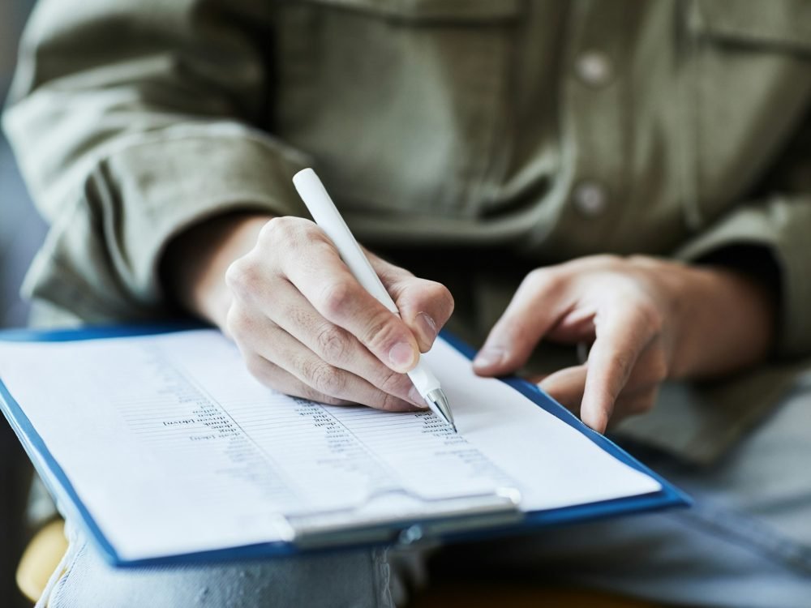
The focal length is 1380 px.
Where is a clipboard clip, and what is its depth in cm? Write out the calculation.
Position in the image: (405, 521)
Edges: (285, 534), (519, 508)
Span in the image = √((519 − 285)² + (534 − 508)²) = 235 px
Actual span ≈ 9.0 cm
Distance from the camera = focal length × actual span ÷ span in the image = 1380 × 9.0 ÷ 235 = 52.9 cm
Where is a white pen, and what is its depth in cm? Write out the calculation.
Position in the image: (366, 278)
Edges: (300, 171), (456, 429)
Span in the image = √((456 − 300)² + (429 − 171)²) = 301 px
Actual span ≈ 13.9 cm
Distance from the camera = focal length × actual span ÷ span in the image = 1380 × 13.9 ÷ 301 = 63.7 cm
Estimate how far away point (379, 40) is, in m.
0.898
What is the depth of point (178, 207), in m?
0.767
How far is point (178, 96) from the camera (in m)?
0.884
